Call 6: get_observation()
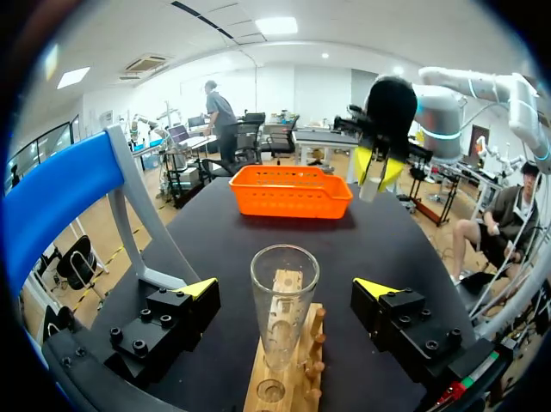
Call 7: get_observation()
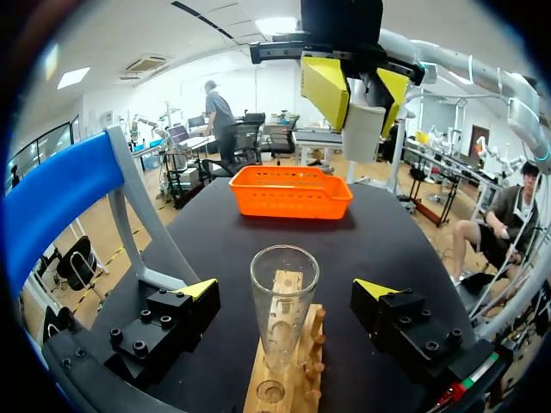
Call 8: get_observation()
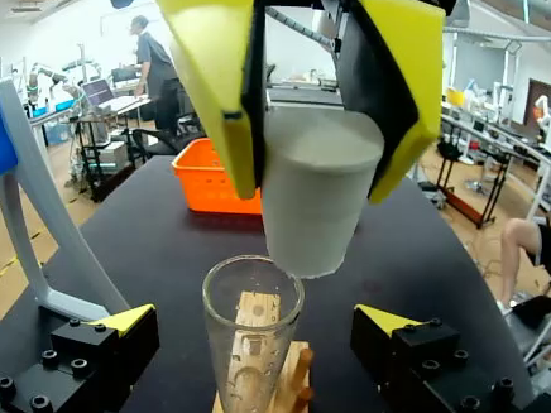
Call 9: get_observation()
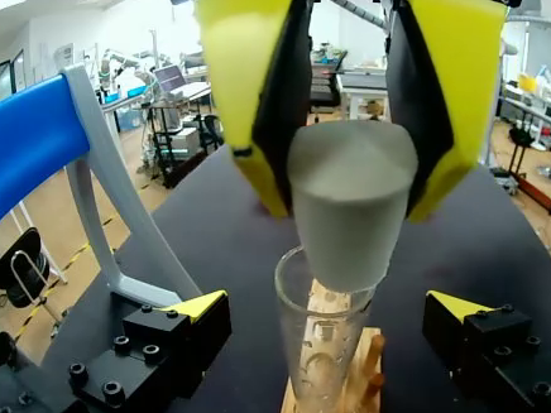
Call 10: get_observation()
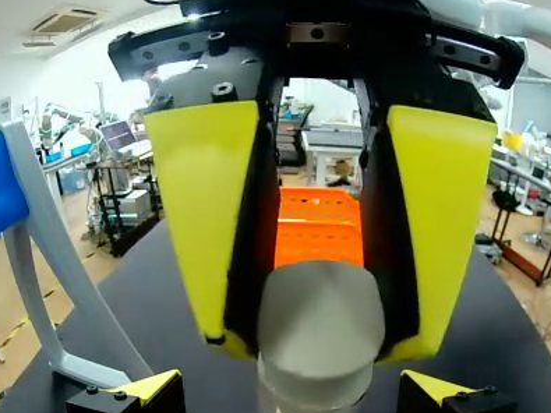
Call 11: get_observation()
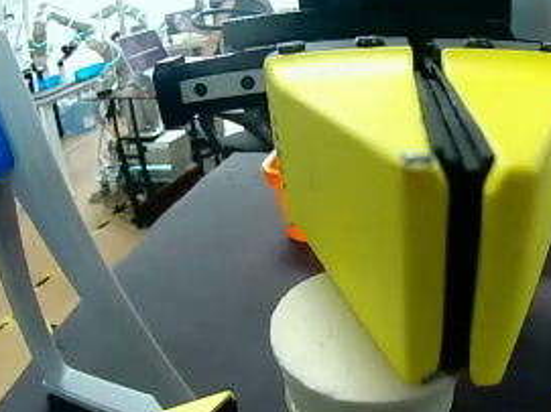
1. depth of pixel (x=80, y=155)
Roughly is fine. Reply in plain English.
The z-distance from the camera to pixel (x=80, y=155) is 3.8 m.
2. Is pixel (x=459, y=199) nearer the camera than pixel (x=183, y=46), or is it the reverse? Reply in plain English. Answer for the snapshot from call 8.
Between pixel (x=459, y=199) and pixel (x=183, y=46), the lens is nearest to pixel (x=183, y=46).
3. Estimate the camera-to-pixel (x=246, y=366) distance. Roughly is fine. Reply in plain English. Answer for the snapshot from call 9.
The range from the camera to pixel (x=246, y=366) is 0.2 m.
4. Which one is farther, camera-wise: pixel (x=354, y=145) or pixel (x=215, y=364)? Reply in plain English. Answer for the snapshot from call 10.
Checking pixel (x=354, y=145) against pixel (x=215, y=364), the farther from the camera turns out to be pixel (x=354, y=145).
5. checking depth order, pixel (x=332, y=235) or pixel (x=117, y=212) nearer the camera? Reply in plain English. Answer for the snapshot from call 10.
Looking at pixel (x=332, y=235) and pixel (x=117, y=212), what sits nearer the lens is pixel (x=332, y=235).
